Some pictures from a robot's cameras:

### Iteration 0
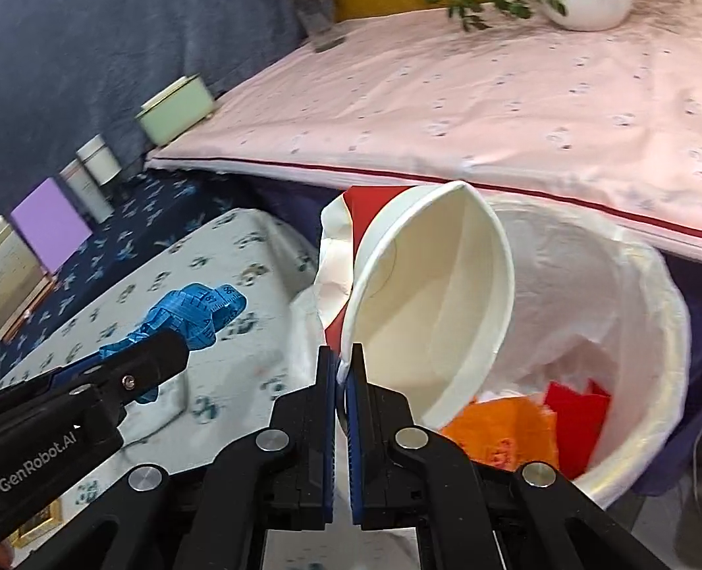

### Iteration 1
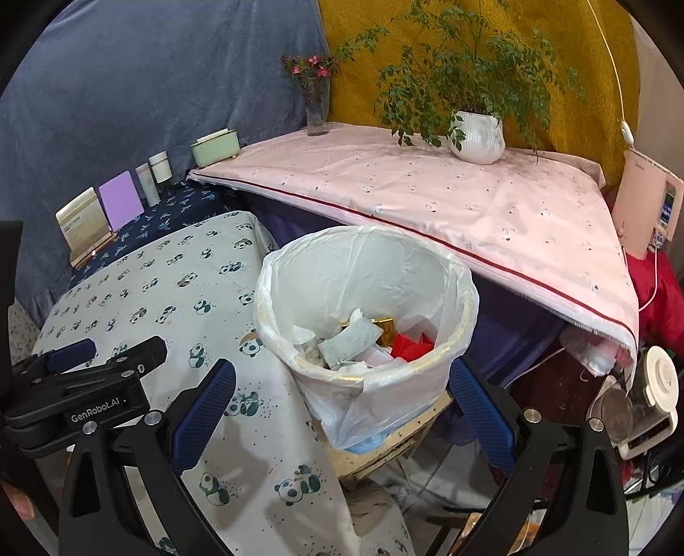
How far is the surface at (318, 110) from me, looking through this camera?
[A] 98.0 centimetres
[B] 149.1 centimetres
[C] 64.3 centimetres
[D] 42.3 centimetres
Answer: A
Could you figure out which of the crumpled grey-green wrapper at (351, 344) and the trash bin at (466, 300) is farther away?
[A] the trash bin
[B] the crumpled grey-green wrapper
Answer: B
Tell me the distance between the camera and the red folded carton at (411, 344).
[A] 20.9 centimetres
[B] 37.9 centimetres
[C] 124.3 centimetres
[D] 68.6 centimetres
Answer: B
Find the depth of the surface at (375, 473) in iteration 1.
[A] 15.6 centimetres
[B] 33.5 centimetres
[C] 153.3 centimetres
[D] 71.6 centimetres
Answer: D
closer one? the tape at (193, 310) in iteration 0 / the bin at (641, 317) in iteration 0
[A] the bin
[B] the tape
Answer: B
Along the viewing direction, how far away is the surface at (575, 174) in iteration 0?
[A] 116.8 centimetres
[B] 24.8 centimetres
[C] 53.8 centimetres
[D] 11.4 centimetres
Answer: B
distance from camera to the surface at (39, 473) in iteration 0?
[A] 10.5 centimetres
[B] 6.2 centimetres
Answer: B
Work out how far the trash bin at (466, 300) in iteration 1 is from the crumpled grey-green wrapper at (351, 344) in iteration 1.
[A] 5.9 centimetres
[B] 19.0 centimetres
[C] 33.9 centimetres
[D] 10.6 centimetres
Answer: B
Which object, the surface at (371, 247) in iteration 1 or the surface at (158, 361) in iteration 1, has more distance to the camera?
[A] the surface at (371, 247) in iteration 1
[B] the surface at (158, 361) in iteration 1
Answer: A
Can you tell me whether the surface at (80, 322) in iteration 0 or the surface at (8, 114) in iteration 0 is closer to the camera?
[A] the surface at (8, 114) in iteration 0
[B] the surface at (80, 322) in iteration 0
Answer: B
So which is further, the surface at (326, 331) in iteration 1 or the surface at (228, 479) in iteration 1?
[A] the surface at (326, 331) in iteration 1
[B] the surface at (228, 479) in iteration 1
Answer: A
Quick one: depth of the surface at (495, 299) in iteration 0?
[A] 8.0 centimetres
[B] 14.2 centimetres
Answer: B
